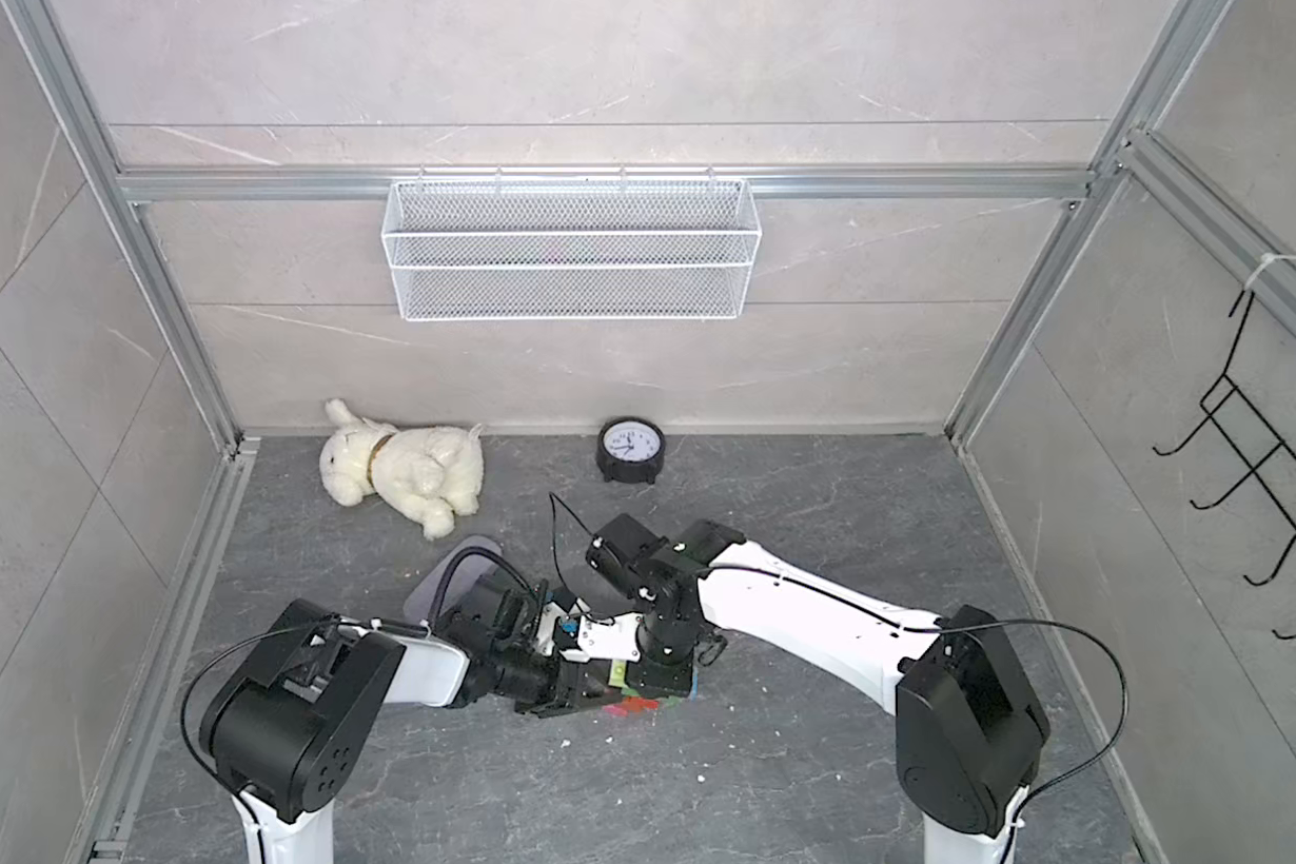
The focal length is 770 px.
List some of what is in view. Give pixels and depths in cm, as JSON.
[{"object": "cream plush dog toy", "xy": [427, 475], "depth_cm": 103.0}, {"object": "black round clock", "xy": [629, 449], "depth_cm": 117.8}]
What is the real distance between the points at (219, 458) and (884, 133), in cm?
107.5
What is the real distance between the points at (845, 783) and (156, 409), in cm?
99.4
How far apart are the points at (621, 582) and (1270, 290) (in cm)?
65.3
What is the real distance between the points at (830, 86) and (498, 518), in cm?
68.0
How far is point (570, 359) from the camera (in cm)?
116.1
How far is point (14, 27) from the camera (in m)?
0.786
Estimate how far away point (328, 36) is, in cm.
82.0
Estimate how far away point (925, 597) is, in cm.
103.4
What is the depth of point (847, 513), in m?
1.134
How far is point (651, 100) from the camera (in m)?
0.872
